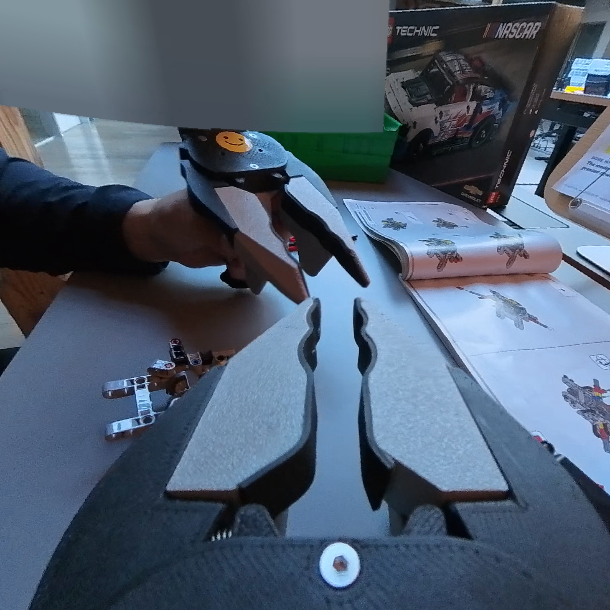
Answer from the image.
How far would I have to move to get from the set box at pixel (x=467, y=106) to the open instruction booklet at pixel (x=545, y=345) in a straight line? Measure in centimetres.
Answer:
48.4cm.
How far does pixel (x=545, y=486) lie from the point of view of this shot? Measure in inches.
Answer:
2.3in.
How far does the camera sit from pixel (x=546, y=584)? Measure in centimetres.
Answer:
4.1cm.
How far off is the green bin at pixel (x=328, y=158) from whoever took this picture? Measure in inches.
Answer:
25.5in.
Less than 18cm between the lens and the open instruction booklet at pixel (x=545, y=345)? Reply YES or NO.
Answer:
NO.
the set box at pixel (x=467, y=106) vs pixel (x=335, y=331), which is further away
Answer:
The set box at pixel (x=467, y=106).
